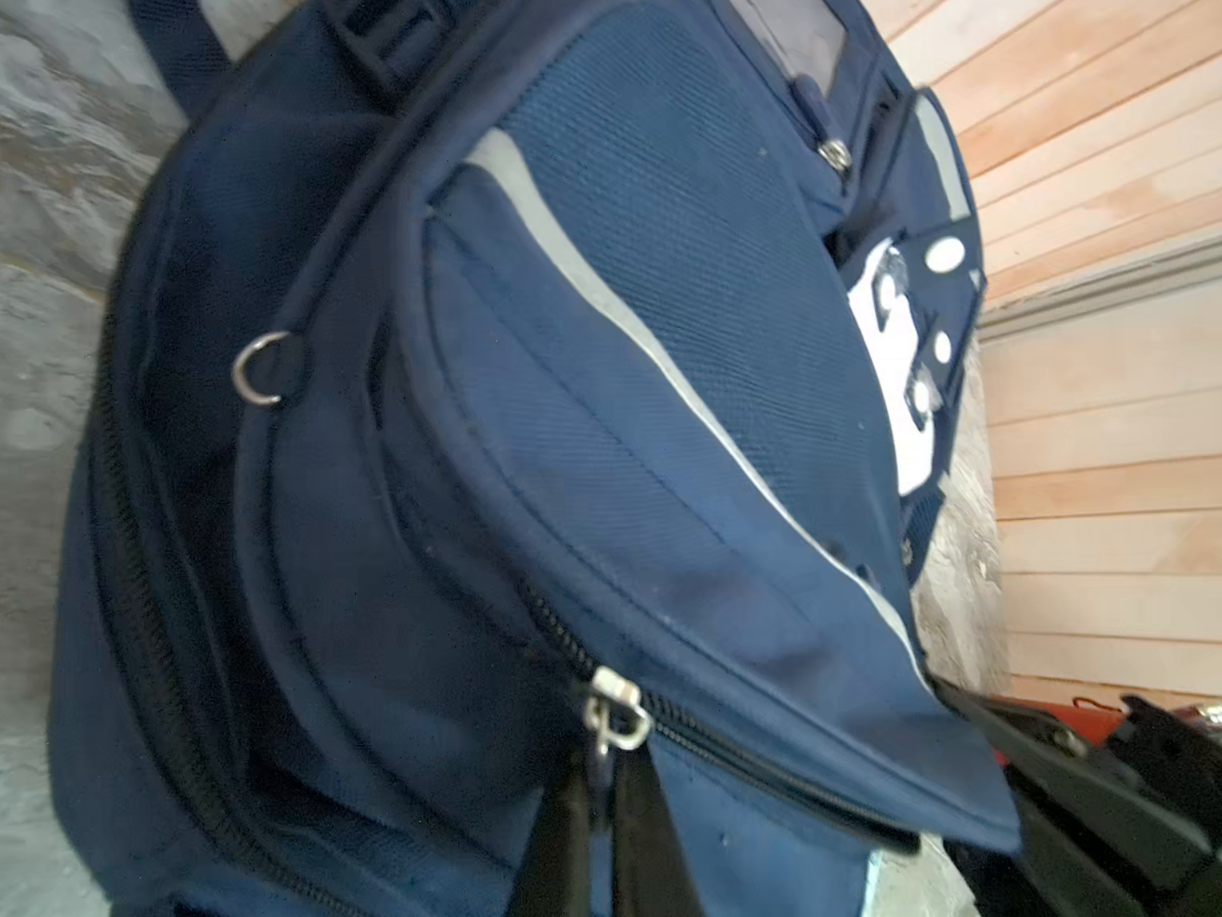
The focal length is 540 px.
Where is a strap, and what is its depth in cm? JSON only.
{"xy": [190, 65], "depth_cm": 17.1}
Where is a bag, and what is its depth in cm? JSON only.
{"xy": [595, 428], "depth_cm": 9.1}
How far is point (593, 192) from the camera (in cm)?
10.9
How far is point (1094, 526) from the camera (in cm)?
66.7
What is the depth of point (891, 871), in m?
0.387
